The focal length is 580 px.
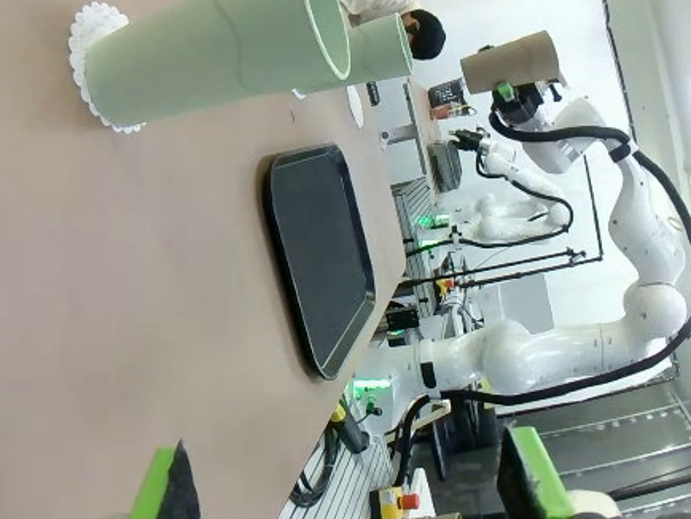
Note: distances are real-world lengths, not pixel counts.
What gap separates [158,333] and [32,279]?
117 mm

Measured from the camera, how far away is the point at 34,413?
24.9cm

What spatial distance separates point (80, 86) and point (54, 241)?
105mm

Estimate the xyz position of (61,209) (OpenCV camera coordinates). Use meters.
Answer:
(-0.160, -0.028, 0.298)

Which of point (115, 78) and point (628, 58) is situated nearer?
point (115, 78)

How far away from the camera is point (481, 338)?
1.127 m

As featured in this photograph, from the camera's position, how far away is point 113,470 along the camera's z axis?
295mm

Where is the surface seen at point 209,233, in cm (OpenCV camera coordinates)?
(-11.3, -2.2, 47.2)

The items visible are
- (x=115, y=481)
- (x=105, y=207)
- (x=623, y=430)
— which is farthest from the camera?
(x=623, y=430)

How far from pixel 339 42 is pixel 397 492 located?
1068 mm

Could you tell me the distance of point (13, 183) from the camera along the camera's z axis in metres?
0.263

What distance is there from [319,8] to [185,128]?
0.177m

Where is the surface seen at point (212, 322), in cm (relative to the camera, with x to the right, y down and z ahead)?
(-10.5, 5.0, 44.7)

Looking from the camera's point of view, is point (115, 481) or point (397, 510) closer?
point (115, 481)

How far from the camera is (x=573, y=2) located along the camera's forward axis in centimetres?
320.8

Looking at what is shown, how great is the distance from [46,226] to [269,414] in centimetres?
29.5

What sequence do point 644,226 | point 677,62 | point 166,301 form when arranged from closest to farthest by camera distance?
point 166,301 < point 644,226 < point 677,62

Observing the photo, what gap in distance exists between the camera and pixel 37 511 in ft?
0.762

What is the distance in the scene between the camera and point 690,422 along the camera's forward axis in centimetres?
393.1

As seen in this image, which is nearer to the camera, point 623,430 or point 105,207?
point 105,207

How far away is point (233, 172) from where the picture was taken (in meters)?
0.543

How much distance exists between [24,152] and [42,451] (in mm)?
155

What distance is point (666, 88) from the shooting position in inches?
144.77
